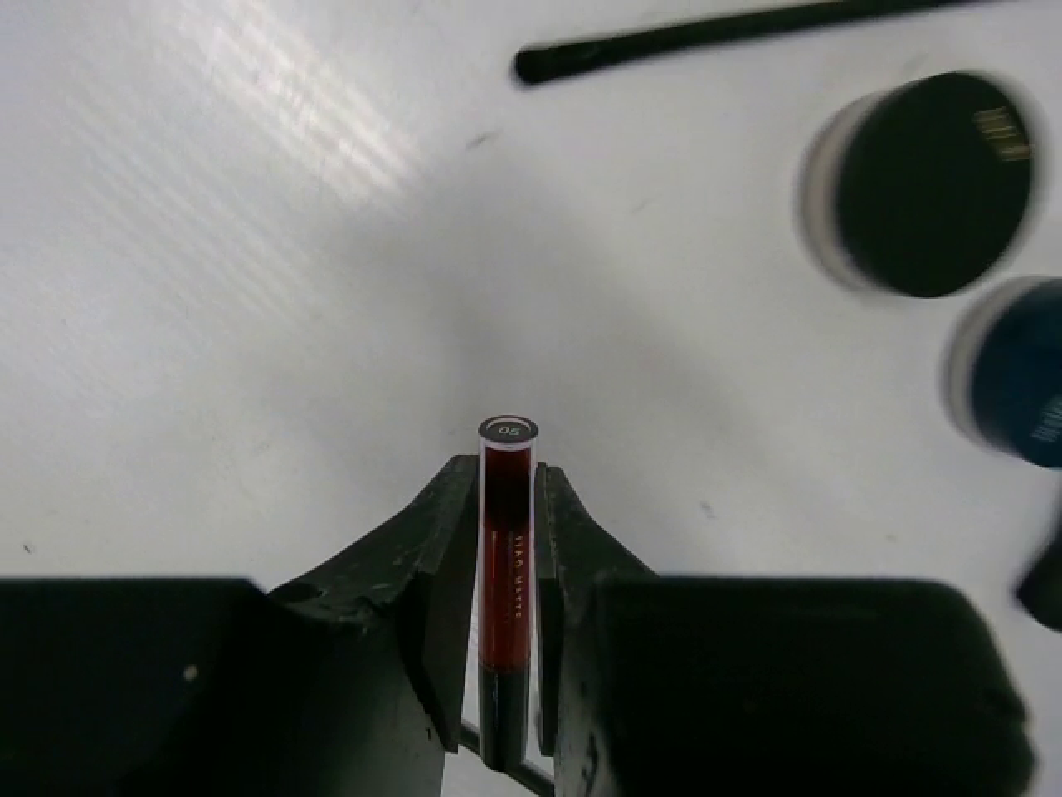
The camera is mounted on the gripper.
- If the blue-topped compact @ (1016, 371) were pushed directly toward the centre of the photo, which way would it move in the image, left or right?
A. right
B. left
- B
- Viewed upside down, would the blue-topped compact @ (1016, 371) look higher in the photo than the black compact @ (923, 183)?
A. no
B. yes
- B
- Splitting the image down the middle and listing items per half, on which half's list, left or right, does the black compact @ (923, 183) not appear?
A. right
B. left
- B
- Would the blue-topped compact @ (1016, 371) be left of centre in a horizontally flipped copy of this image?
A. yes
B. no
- A
